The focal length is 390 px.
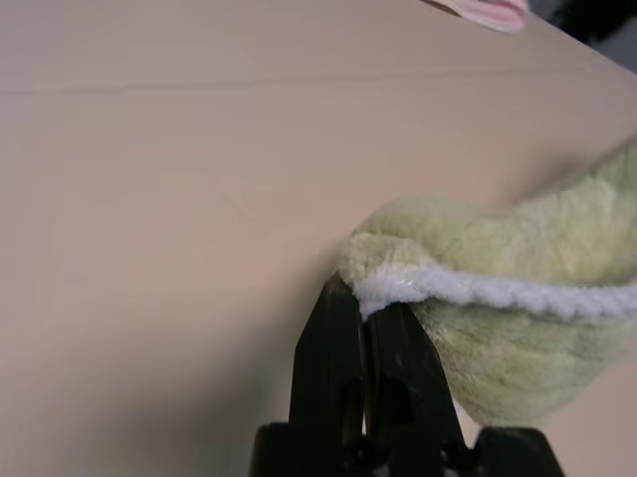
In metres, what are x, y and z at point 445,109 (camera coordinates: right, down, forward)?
(0.134, -0.142, 0.421)

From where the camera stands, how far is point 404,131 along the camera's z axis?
1.211 ft

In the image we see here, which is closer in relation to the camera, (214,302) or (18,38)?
(214,302)

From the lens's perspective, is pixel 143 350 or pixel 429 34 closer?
pixel 143 350

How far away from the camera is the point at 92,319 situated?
18.4cm

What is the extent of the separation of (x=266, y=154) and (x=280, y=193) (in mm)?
42

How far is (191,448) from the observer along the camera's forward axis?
15.9 cm

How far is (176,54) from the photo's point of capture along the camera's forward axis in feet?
1.187

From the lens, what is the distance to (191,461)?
0.514 feet

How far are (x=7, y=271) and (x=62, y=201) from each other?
5.2cm

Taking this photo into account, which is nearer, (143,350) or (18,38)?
(143,350)

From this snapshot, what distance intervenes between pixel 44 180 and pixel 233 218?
113 millimetres

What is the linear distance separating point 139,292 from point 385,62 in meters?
0.399

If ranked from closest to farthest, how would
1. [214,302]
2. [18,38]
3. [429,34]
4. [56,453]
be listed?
[56,453] < [214,302] < [18,38] < [429,34]

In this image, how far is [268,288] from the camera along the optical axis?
0.220m

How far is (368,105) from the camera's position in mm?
385

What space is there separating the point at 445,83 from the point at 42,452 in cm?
48.9

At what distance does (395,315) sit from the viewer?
9.4cm

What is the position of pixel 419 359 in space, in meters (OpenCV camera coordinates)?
(0.020, 0.024, 0.081)

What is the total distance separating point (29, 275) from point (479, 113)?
0.435 meters

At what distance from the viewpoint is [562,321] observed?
0.450 feet

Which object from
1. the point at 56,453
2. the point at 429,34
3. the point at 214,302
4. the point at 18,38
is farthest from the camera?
the point at 429,34

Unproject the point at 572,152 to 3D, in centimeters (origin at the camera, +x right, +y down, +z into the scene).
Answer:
(27.9, -9.9, 43.1)
